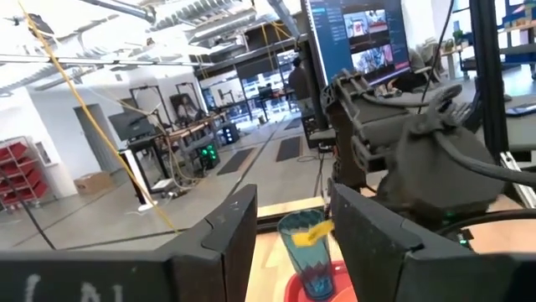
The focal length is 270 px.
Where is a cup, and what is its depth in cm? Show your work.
Position in the image: (310, 257)
Endpoints: (291, 259), (328, 253)
Size in pixels = √((328 − 291)² + (259 − 253)²) = 37 px
Physical size ≈ 7.0 cm
Depth = focal length × physical size ÷ size in pixels = 270 × 7.0 ÷ 37 = 51.1 cm
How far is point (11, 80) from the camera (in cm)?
483.4
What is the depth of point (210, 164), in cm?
549.1
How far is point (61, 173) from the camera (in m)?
5.717
